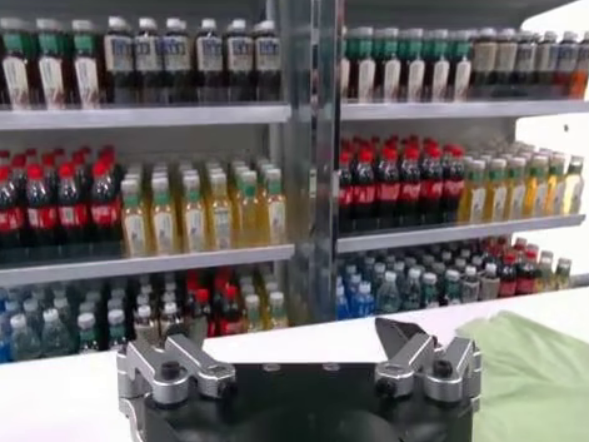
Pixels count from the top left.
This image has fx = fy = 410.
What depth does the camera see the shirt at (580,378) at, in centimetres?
48.7 centimeters
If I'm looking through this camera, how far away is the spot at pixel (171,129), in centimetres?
126.2 centimeters
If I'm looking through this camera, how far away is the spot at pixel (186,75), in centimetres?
98.0 centimeters
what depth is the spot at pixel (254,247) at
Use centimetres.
109.2 centimeters
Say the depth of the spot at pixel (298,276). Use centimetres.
109.9 centimeters
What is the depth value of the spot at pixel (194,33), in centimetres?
105.0 centimeters
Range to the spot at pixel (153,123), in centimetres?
95.6 centimeters
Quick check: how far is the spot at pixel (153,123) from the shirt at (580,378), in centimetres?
90.7 centimeters
